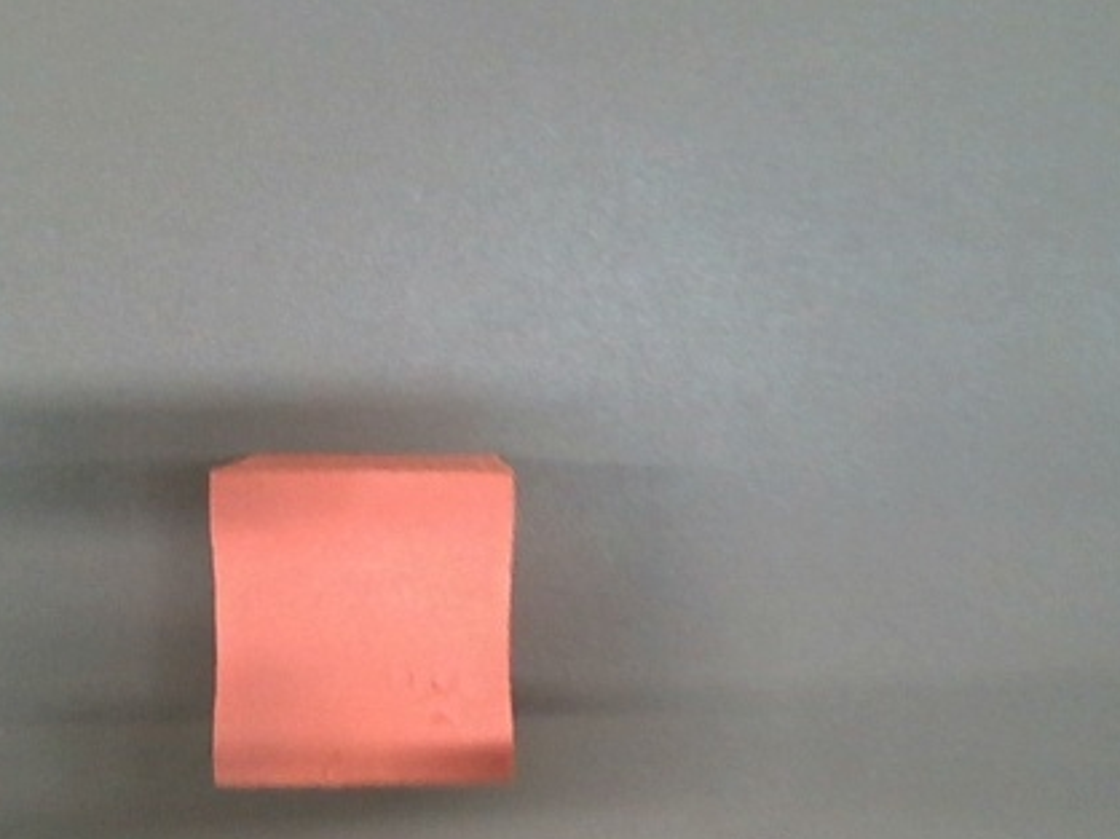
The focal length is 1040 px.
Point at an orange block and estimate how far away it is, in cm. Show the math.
Location: (363, 564)
Edges: (218, 621), (507, 621)
Size in pixels = 507 - 218 = 289 px
Actual size: about 6.0 cm
Depth = focal length * actual size / size in pixels = 1040 * 6.0 / 289 = 21.6 cm
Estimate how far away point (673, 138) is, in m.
0.250
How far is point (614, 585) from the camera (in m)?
0.259
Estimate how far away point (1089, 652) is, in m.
0.269
